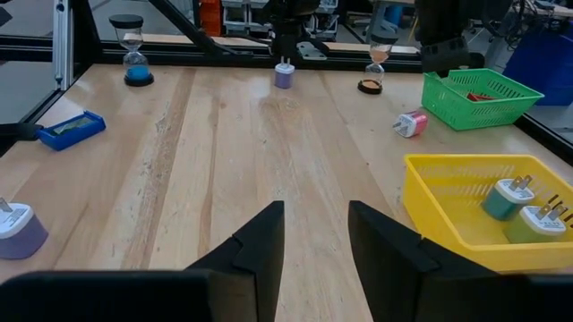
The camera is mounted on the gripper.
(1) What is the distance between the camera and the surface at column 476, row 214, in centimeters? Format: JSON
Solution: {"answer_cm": 31.1}
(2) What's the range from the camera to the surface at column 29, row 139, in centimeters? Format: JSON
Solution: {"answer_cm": 33.7}
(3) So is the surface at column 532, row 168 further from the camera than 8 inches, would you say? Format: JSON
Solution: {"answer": true}
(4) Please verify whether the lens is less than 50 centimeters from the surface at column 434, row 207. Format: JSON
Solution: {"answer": true}
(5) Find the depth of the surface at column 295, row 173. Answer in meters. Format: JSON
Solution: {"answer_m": 0.340}
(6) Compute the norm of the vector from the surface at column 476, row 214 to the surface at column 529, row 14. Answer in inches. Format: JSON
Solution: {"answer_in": 111.3}
